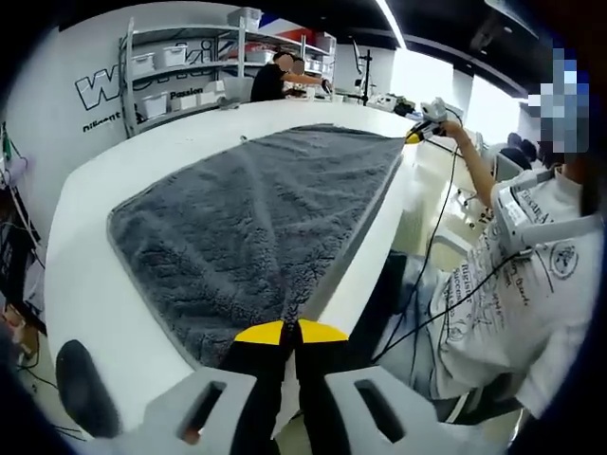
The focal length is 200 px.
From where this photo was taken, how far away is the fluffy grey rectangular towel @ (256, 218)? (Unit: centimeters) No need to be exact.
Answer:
The fluffy grey rectangular towel @ (256, 218) sits about 21 cm away.
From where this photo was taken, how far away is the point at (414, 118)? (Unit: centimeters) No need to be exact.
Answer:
Depth: 234 cm.
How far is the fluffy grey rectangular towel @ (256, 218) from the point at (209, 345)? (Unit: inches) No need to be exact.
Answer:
roughly 5 in
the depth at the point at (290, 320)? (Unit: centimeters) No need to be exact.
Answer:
Looks like 12 cm.
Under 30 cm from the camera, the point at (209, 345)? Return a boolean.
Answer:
True
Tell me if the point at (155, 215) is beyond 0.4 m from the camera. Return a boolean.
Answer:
False
